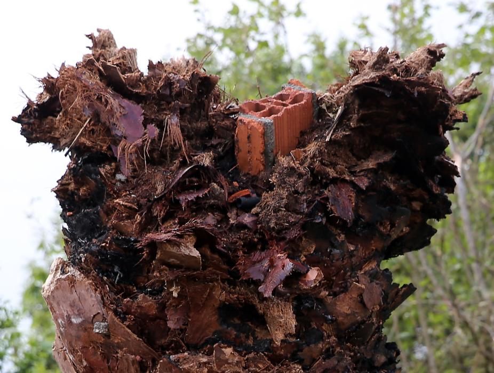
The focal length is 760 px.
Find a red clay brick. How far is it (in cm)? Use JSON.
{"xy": [272, 126], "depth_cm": 144.4}
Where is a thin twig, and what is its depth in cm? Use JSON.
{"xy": [77, 136], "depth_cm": 139.5}
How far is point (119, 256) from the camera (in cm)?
134.1
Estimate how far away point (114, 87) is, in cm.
142.3
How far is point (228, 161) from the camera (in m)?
1.461
